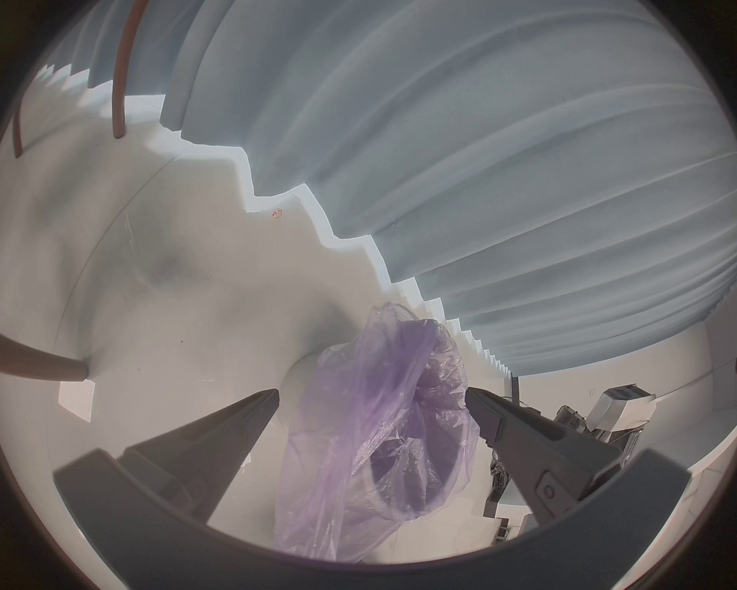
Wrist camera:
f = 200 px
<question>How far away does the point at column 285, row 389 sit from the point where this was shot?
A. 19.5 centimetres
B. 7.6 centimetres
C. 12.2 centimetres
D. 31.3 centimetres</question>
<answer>D.</answer>
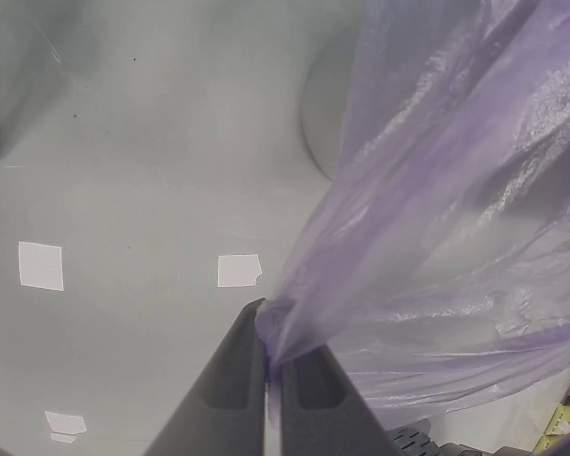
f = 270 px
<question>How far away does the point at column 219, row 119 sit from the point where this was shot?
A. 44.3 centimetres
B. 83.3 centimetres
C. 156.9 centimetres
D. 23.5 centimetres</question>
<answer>D.</answer>
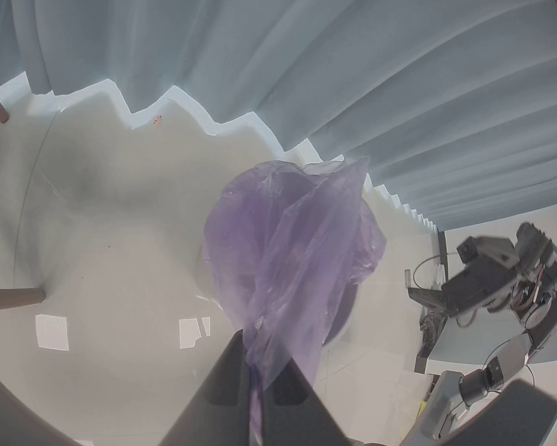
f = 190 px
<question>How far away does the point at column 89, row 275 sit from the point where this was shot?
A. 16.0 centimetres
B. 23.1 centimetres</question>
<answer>B.</answer>
